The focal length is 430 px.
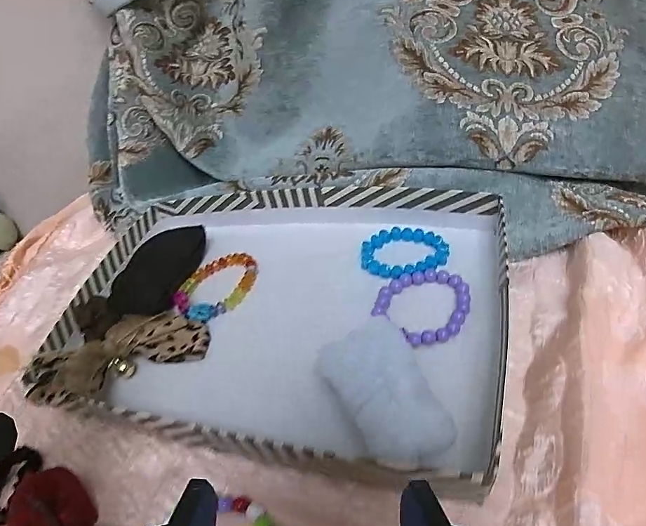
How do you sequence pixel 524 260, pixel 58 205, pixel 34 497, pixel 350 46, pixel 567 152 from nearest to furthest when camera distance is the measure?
1. pixel 34 497
2. pixel 524 260
3. pixel 567 152
4. pixel 350 46
5. pixel 58 205

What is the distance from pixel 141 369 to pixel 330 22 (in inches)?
13.76

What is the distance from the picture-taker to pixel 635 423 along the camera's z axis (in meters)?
0.19

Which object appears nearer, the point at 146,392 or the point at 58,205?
the point at 146,392

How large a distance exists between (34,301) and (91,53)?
1.109ft

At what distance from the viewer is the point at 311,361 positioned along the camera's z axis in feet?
0.87

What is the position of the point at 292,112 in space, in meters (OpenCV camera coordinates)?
(-0.029, -0.154, 0.420)

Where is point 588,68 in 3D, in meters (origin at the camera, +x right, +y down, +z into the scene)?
(0.230, -0.191, 0.307)

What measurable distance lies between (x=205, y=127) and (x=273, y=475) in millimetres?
371

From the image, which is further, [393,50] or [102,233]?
[102,233]

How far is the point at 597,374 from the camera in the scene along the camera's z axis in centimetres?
20.1

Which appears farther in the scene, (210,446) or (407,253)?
(407,253)

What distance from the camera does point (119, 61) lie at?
0.41m

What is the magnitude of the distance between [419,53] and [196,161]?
0.26 metres

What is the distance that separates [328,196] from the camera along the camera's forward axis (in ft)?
1.20

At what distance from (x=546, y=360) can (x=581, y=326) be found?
0.098ft

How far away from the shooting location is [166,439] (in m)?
0.24

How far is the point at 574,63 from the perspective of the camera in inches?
12.25

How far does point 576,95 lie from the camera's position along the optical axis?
0.32 meters

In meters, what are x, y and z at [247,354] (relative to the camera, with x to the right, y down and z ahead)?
(-0.050, 0.061, 0.281)

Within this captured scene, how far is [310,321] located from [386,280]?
0.209 ft

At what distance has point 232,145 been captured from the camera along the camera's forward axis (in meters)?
0.46

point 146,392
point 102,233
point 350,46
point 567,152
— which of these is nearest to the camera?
point 146,392
